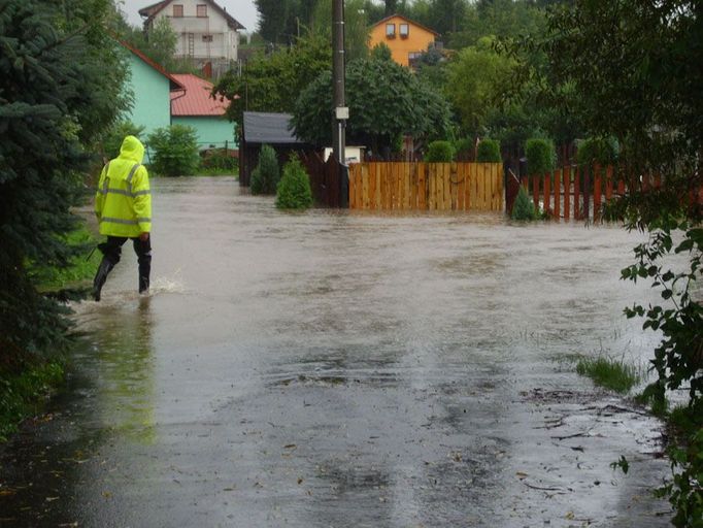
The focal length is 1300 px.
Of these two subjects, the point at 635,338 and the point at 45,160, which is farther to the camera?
the point at 635,338

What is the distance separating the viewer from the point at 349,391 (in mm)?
8977

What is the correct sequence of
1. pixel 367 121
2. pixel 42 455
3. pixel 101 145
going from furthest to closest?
pixel 367 121 > pixel 101 145 > pixel 42 455

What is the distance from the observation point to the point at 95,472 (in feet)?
22.3

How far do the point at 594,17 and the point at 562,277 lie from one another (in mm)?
9860

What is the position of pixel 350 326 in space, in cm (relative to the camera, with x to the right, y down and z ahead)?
(0, 58, 1218)

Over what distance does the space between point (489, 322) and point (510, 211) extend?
52.5 feet

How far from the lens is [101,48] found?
22906mm

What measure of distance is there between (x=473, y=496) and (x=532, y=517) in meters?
0.42

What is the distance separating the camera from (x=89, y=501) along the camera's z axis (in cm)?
626

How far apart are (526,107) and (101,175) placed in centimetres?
747

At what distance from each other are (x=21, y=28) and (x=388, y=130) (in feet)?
115

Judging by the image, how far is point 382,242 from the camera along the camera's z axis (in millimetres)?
21250

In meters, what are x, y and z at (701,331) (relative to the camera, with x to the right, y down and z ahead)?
(1.60, 0.31, 5.93)

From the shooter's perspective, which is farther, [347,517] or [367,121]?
[367,121]

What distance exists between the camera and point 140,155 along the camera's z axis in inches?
560

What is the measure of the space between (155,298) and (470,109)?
52.7 meters

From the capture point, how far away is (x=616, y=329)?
38.4 feet

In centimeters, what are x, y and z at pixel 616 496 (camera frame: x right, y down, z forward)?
(128, 112, 626)

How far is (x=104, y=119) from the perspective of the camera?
2153cm

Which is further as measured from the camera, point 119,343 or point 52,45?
point 119,343

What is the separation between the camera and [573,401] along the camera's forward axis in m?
8.57

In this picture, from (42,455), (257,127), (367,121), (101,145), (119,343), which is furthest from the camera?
(257,127)
